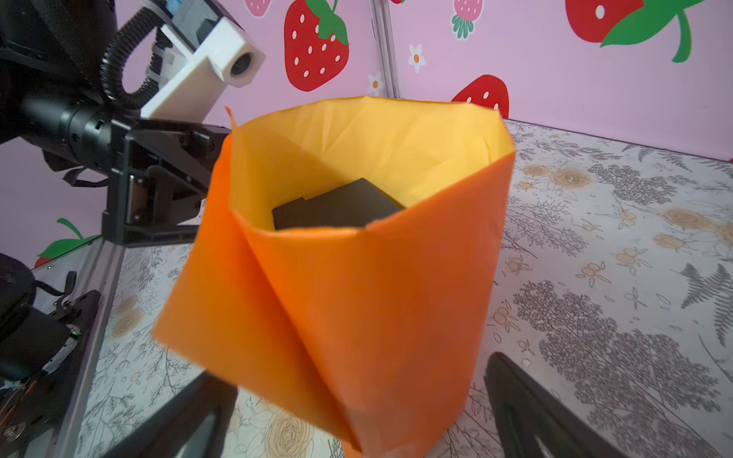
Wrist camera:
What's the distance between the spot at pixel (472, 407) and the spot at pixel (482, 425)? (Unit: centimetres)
1.1
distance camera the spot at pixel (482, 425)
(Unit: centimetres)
18.1
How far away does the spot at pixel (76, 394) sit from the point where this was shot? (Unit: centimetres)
28.4
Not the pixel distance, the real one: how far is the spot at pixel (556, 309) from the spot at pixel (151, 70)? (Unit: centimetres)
36.1
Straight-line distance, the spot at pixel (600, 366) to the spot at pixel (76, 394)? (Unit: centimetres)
50.7
